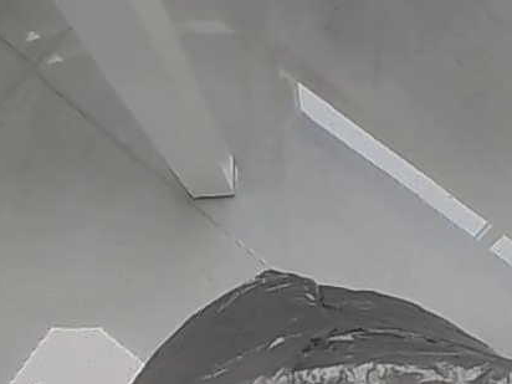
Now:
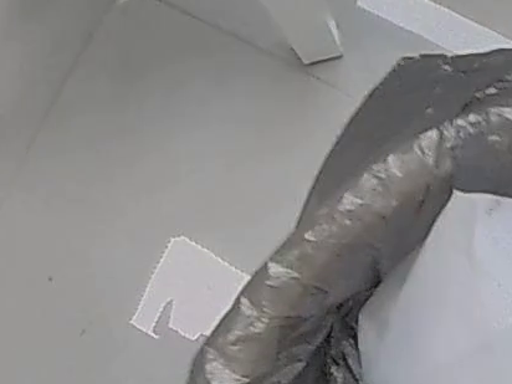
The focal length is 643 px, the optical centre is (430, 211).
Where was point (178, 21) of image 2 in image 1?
[76, 122]
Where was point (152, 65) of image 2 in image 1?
[39, 162]
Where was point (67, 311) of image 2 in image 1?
out of view
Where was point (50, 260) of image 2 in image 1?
out of view
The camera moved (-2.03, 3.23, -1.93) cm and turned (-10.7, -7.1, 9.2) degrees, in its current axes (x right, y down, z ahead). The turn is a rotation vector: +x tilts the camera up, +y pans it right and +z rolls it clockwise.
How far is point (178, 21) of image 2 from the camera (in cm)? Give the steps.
Same point in image 1: (76, 122)
Lens distortion: too large to triangulate
Depth by eye ~ 40.5 cm
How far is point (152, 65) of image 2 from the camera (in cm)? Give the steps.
Same point in image 1: (39, 162)
Lens distortion: too large to triangulate
Depth by eye ~ 40.2 cm
